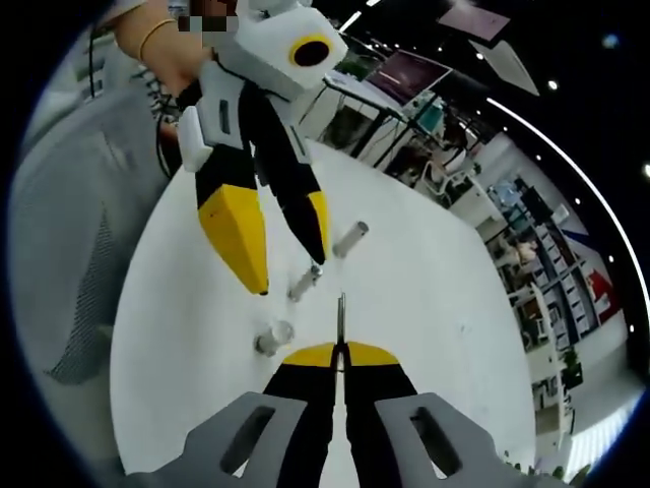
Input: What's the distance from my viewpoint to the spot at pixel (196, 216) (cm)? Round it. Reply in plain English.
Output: The camera is separated from the spot at pixel (196, 216) by 23 centimetres.
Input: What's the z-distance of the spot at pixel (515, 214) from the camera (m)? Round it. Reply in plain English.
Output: Relative to the camera, the spot at pixel (515, 214) sits at a depth of 2.85 metres.
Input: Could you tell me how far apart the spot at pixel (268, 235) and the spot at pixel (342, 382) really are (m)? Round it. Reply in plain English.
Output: The distance of the spot at pixel (268, 235) from the spot at pixel (342, 382) is about 0.21 metres.
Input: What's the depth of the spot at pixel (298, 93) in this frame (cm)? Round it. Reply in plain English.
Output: From where the picture was taken, the spot at pixel (298, 93) is about 13 centimetres away.
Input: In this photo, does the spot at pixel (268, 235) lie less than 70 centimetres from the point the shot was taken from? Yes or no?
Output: Yes
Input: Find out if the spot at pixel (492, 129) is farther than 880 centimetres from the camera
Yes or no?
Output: No
